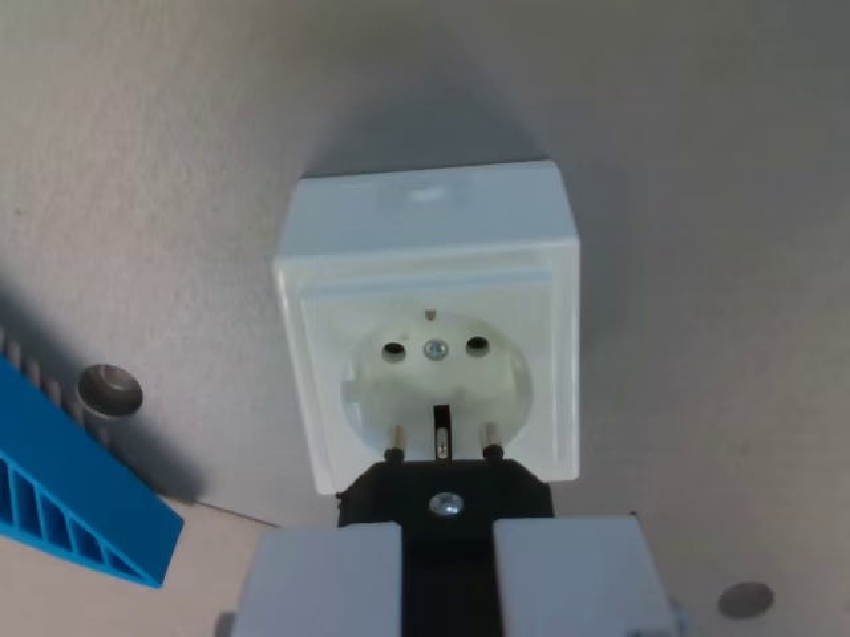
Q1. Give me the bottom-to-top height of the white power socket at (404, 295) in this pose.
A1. 4.9 cm

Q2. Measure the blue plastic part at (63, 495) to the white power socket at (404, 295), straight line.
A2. 11.4 cm

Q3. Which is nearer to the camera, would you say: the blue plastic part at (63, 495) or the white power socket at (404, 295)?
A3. The white power socket

